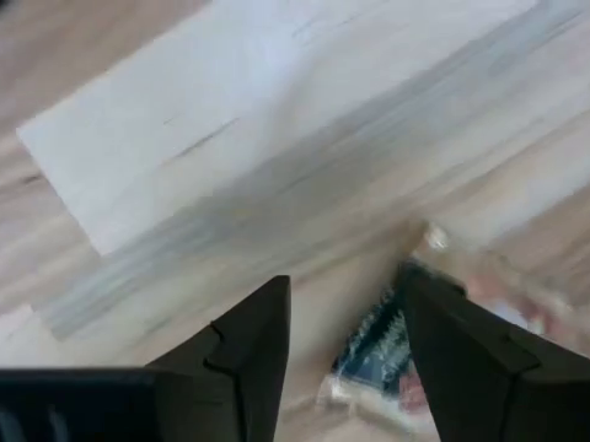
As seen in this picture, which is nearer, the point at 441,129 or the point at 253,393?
the point at 253,393

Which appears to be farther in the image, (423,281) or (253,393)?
(423,281)

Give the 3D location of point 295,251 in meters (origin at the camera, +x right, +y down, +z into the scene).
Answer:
(0.000, 0.009, 0.119)

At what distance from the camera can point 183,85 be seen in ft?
0.365

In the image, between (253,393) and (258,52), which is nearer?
(253,393)

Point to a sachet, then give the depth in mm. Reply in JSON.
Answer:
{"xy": [375, 354], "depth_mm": 125}

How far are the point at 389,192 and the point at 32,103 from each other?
104 millimetres

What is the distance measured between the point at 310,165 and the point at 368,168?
1.7 centimetres

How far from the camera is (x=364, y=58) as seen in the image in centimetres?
10.7

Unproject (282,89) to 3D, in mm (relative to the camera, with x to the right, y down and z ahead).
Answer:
(-3, -36, 110)

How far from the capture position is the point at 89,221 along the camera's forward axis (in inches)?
4.74

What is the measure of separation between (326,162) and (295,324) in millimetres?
51

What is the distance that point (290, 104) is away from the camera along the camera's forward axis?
111 mm

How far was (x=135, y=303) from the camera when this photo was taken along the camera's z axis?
12.5cm

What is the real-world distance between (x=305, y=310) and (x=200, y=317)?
1.29 inches

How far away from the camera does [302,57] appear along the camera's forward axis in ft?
0.355

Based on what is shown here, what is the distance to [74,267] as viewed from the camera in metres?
0.124

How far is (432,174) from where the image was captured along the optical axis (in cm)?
11.3
